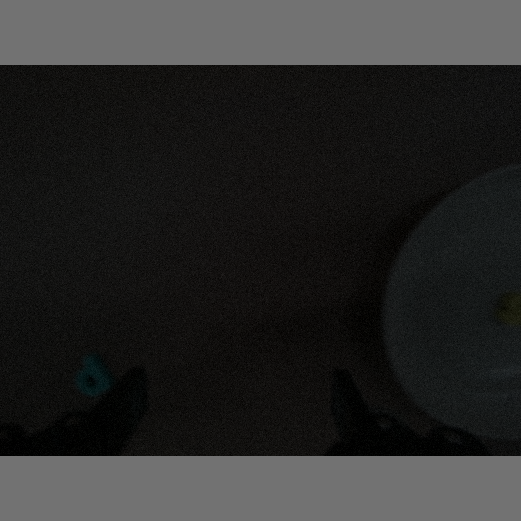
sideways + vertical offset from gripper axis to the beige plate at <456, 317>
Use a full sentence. To aim the arm at the beige plate at <456, 317>, jog it 15.8 cm right and 0.9 cm up.
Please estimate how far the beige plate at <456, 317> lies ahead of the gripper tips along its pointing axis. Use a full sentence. Projected onto the approach axis, the distance from the fingertips to the beige plate at <456, 317> comes to 7.2 cm.
